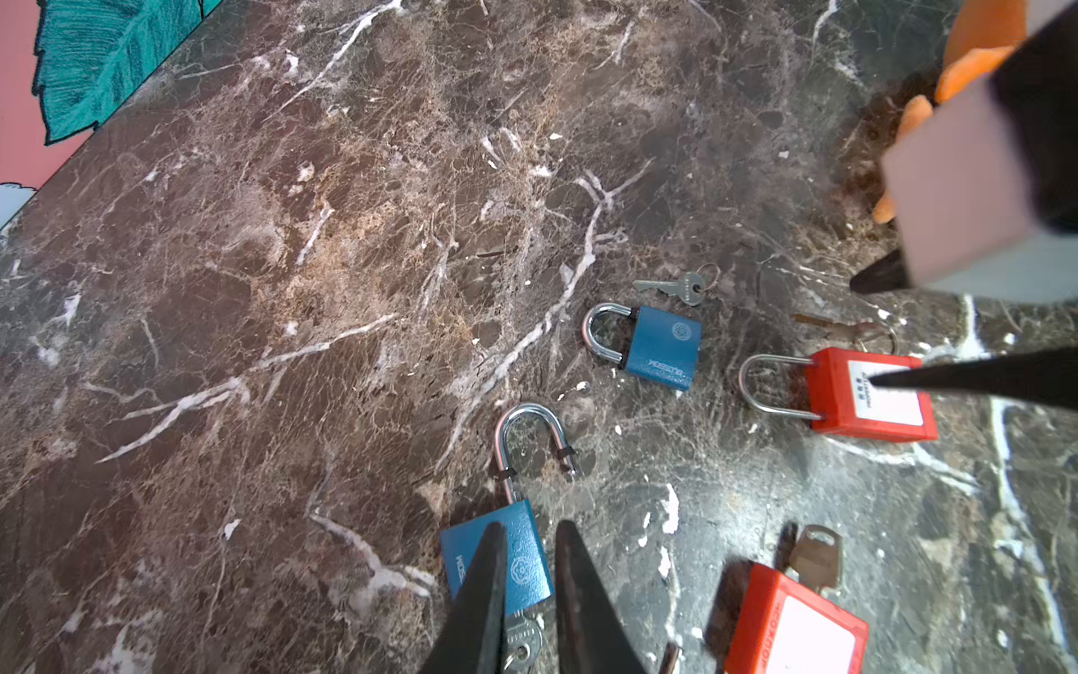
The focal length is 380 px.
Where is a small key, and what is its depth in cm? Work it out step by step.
Location: (683, 288)
Edge pixels: (635, 289), (699, 289)
Size in pixels = 699 - 635 = 64 px
Actual size ≈ 3.8 cm
Distance from the camera = focal length × actual size / size in pixels = 380 × 3.8 / 64 = 22.6 cm
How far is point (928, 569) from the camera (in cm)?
17.7
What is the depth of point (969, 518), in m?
0.184
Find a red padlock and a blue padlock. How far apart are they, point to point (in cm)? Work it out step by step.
Red padlock: at (859, 410), depth ≈ 18.3 cm
Blue padlock: at (664, 347), depth ≈ 20.2 cm
Gap in the image plane ≈ 9.2 cm
Depth gap = 20.2 - 18.3 = 1.9 cm
Total distance = √(gap in the image plane² + depth gap²) = √(9.2² + 1.9²) = 9.4 cm
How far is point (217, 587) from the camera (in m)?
0.182
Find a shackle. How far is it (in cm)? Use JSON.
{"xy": [529, 408], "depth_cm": 20.2}
